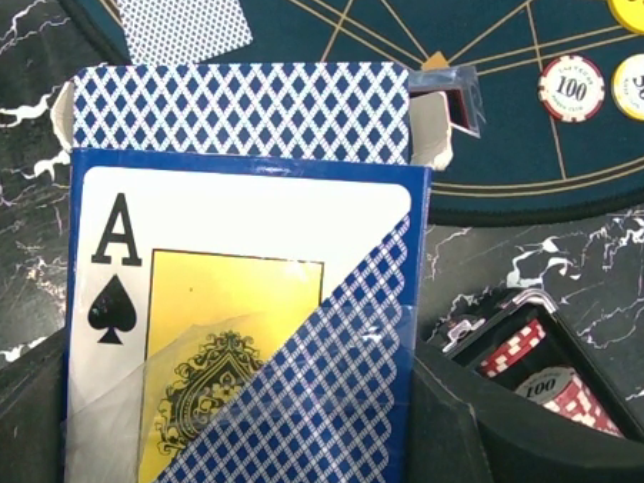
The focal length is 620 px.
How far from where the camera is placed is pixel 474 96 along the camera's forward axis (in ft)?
1.105

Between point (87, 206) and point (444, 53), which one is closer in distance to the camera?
point (87, 206)

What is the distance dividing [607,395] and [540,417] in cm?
29.7

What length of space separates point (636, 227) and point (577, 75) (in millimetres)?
99

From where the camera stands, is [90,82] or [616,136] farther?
[616,136]

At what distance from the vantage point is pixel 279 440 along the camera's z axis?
0.107 metres

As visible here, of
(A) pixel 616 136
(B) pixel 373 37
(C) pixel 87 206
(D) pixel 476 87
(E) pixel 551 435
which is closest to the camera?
(E) pixel 551 435

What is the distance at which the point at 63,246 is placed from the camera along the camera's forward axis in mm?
339

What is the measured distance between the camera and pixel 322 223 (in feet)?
0.361

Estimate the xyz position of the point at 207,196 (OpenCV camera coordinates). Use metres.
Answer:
(-0.021, -0.008, 0.110)

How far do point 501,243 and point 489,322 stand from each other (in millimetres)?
62

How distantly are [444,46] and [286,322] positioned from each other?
311 millimetres

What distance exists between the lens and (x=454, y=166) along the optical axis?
0.378 meters

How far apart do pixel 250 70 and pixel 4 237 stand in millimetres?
278

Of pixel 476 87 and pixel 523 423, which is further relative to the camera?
pixel 476 87

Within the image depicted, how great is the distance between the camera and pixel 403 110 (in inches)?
4.46

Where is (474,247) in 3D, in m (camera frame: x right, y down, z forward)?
(0.089, 0.004, 0.382)

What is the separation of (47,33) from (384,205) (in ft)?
1.022

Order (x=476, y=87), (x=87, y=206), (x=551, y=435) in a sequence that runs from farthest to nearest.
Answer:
(x=476, y=87), (x=87, y=206), (x=551, y=435)

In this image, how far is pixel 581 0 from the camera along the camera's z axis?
398 millimetres

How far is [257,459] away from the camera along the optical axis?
107 millimetres

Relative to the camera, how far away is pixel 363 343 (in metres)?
0.109

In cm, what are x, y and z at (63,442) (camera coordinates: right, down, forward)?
(-4.8, 3.7, 10.9)
